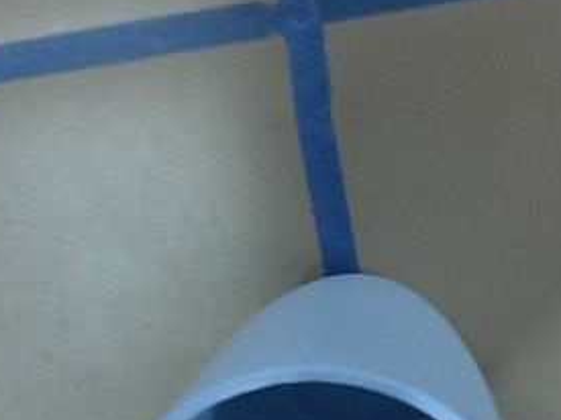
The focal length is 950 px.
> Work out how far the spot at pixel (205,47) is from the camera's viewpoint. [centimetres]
25.4cm
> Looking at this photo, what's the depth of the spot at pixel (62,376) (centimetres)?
28.1cm
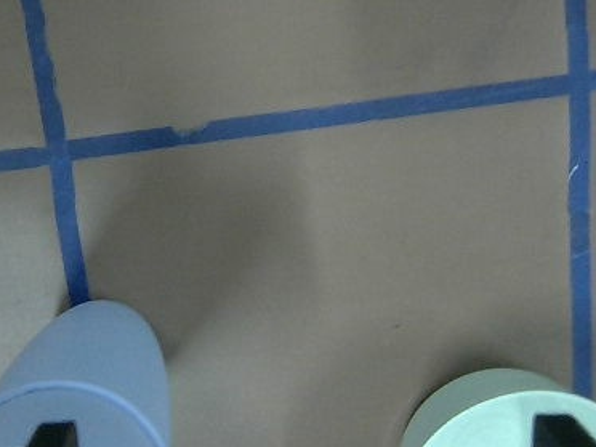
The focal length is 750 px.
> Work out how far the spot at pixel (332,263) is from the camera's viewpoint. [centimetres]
36.7cm
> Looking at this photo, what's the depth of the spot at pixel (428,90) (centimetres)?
34.7cm
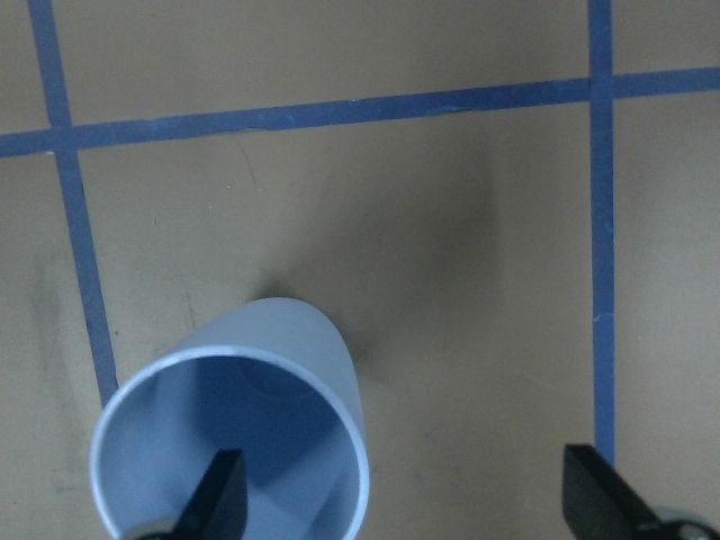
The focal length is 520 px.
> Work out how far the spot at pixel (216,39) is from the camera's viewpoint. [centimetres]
22.0cm
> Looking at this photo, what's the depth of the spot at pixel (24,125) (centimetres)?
22.7cm
